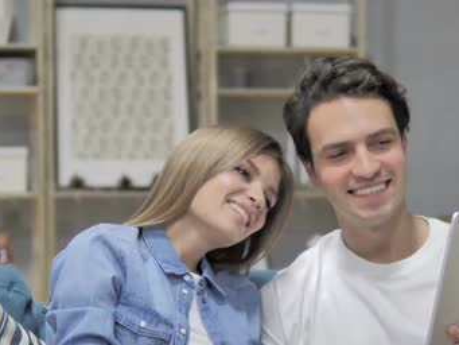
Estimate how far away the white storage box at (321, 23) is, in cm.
460.2
